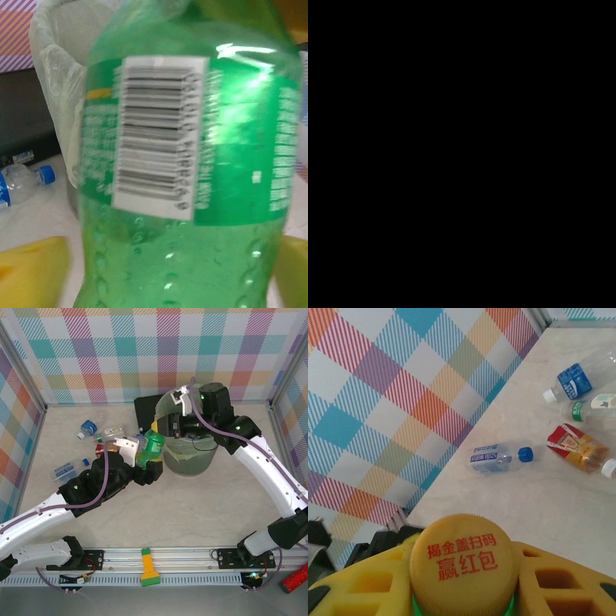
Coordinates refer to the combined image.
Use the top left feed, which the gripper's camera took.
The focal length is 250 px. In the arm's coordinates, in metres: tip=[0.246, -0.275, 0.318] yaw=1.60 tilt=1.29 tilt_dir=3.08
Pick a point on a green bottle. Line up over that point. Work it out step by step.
Green bottle: pixel (183, 160)
Where the gripper would land: (169, 250)
Gap right in the picture ≈ -0.009 m (as if seen from straight overhead; perspective puts the point's pixel right of the landing spot)
Gap up in the picture ≈ 0.003 m
Picture right, in the arm's axes = (cos(yaw), sin(yaw)) = (cos(1.60), sin(1.60)) = (-0.029, 1.000)
Picture up, in the arm's axes = (-sin(yaw), cos(yaw)) = (-1.000, -0.029)
Move = gap right * picture right + gap up * picture up = -0.009 * (-0.029, 1.000) + 0.003 * (-1.000, -0.029) = (-0.003, -0.009) m
Target = tip + move = (0.246, -0.275) + (-0.003, -0.009) = (0.243, -0.284) m
Distance to move = sqrt((-0.003)^2 + (-0.009)^2) = 0.009 m
Lined up before the move (within 0.02 m)? 0.009 < 0.02, so yes
